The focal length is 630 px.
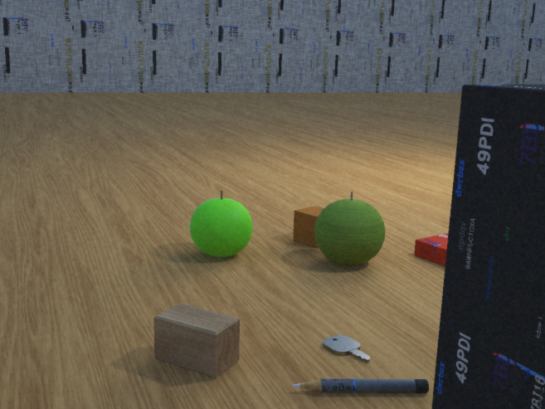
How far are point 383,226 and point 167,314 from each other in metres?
0.306

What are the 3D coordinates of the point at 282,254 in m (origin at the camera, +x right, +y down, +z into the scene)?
(0.012, 0.059, 0.742)

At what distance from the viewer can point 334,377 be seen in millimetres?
462

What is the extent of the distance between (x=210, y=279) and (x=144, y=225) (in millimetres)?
227

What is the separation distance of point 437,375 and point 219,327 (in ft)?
0.519

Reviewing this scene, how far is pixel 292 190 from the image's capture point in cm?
108.9

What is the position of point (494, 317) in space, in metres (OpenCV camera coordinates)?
(0.118, 0.060, 0.336)

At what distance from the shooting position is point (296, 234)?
78.8 centimetres

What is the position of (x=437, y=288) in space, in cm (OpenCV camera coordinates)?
(17.0, 8.6, 64.8)

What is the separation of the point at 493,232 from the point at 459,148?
5.0 cm

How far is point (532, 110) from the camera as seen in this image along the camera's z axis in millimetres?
303

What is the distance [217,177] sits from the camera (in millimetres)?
1186

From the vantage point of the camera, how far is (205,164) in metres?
1.313

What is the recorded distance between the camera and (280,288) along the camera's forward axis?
63.4 centimetres

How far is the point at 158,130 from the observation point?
1.848 metres

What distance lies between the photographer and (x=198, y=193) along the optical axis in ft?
3.423
